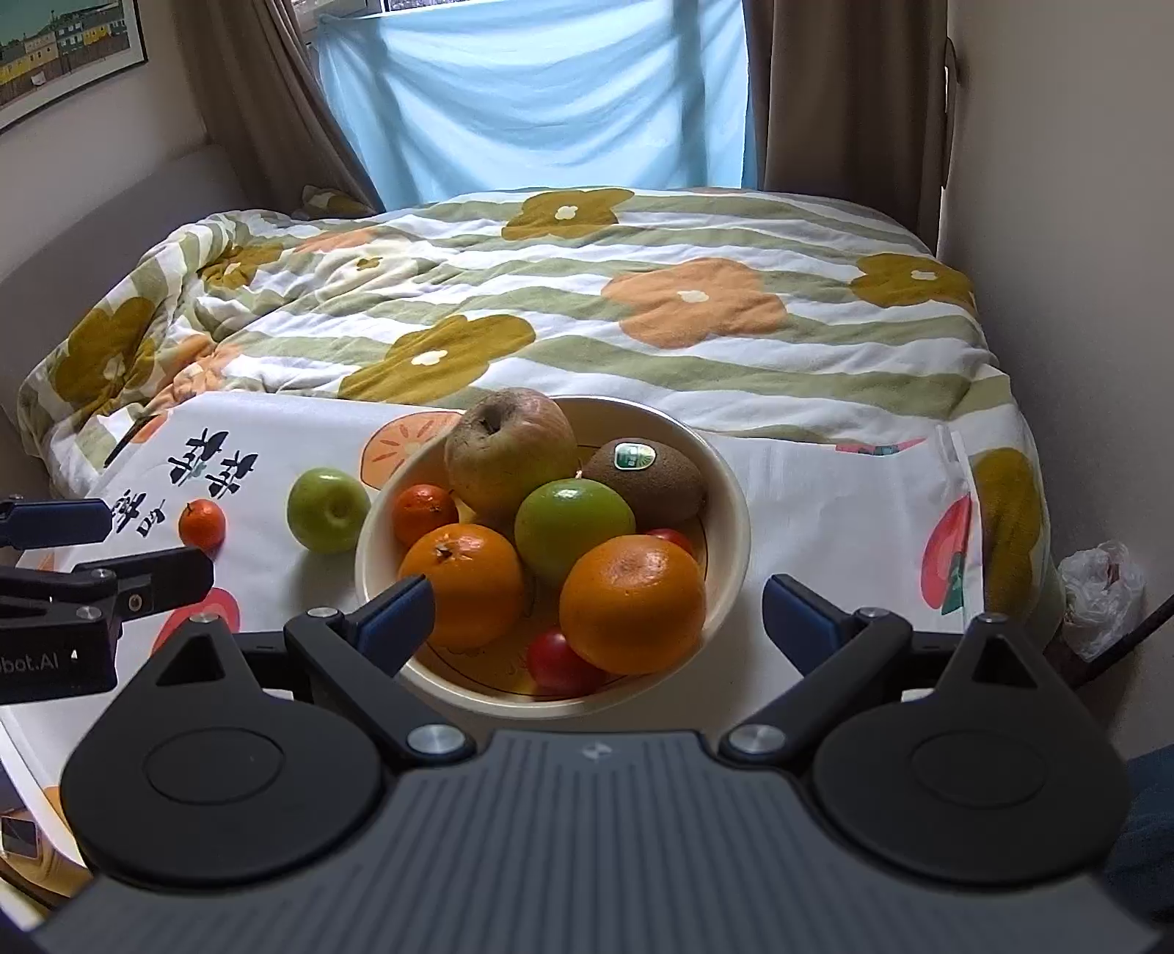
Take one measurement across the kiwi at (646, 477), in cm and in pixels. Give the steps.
Physical span ≈ 5.9 cm
Opposite edges: (609, 442), (690, 519)
Span in pixels = sqrt((690 - 609)^2 + (519 - 442)^2) = 112 px
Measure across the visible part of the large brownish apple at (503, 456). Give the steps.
Physical span ≈ 7.3 cm
Opposite edges: (455, 496), (561, 410)
Span in pixels = sqrt((561 - 455)^2 + (496 - 410)^2) = 136 px
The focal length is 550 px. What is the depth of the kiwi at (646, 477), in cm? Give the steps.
Depth = focal length * physical span / span in pixels = 550 * 5.9 / 112 = 29.0 cm
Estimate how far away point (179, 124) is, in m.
1.161
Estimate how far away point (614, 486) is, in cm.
27.8
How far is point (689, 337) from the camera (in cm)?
75.7
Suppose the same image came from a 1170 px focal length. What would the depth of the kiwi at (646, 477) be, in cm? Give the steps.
Depth = focal length * physical span / span in pixels = 1170 * 5.9 / 112 = 61.6 cm
